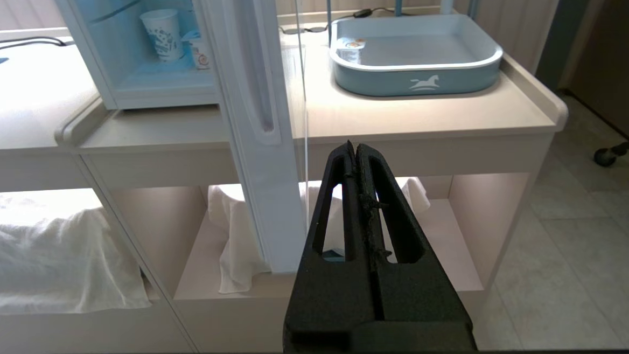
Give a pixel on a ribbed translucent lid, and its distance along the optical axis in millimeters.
not in the image
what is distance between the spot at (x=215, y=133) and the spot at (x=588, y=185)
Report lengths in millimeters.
1821 millimeters
